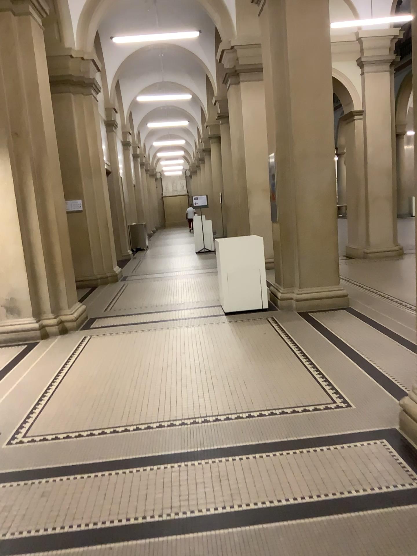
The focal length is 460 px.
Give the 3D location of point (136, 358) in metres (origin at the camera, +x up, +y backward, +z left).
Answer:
(-0.83, -4.66, 0.73)

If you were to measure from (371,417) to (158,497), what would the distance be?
1.51 metres

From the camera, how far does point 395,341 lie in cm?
443

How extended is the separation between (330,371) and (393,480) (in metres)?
1.54

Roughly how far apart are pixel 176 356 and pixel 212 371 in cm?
62

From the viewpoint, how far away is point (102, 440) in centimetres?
306

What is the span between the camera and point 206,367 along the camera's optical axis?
426cm

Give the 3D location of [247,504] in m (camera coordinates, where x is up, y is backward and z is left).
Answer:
(-1.13, -2.29, -0.19)

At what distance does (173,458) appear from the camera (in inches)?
109

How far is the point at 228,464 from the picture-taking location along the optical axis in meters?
2.65

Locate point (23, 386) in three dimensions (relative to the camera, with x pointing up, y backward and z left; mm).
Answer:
(-985, -4133, 1657)

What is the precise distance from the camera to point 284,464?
2.60 m

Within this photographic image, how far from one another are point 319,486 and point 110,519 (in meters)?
1.06

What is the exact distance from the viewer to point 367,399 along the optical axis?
10.9 ft

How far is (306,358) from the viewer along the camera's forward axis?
4.25 m

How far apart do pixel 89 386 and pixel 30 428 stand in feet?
2.39

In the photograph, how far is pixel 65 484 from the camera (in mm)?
2607
